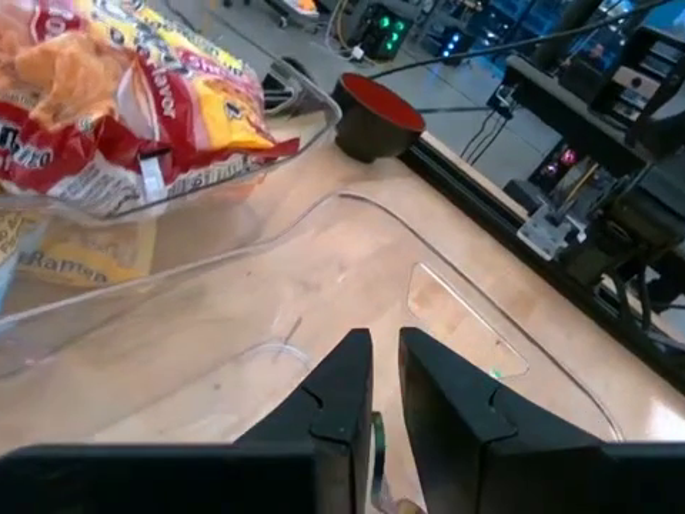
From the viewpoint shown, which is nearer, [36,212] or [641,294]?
[36,212]

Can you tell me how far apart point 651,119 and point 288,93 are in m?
0.403

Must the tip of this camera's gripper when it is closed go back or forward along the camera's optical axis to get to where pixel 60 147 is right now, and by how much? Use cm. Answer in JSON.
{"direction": "forward", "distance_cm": 4.4}

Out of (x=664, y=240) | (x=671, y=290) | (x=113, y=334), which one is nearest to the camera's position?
(x=113, y=334)

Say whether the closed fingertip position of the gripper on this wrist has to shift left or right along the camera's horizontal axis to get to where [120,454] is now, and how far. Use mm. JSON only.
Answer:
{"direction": "left", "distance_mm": 26}

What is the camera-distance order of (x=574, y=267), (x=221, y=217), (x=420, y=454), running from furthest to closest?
(x=574, y=267) → (x=221, y=217) → (x=420, y=454)

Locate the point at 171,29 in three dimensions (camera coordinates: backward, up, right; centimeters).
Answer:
(-26.9, 13.4, -10.0)

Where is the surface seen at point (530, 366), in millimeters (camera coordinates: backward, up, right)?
(-398, -94, 162)

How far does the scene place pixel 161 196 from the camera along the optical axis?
0.623 ft

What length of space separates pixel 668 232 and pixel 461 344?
28.4cm

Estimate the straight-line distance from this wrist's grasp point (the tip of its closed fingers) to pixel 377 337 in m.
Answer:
0.224

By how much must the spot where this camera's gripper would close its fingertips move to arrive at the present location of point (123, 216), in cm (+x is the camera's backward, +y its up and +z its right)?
(-7.1, 3.6, -9.6)

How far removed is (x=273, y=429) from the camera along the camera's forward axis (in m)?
0.061

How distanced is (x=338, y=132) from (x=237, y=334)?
1.051 ft

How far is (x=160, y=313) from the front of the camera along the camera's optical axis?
10.08 inches

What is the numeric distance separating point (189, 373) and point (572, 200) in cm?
59.7

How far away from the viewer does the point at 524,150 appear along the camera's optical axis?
362.9cm

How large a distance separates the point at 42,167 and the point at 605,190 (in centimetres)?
54.6

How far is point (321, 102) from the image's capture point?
1.790 feet

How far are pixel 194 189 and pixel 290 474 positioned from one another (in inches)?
7.46

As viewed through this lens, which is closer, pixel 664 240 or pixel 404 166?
pixel 664 240

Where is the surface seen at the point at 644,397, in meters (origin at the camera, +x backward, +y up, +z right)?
(-0.456, -0.140, 0.300)

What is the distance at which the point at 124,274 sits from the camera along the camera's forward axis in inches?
9.67

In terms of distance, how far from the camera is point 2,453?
175 mm

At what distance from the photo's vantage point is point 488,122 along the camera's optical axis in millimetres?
1067

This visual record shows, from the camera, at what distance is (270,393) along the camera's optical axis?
9.99 inches

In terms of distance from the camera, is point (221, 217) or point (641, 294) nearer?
point (221, 217)
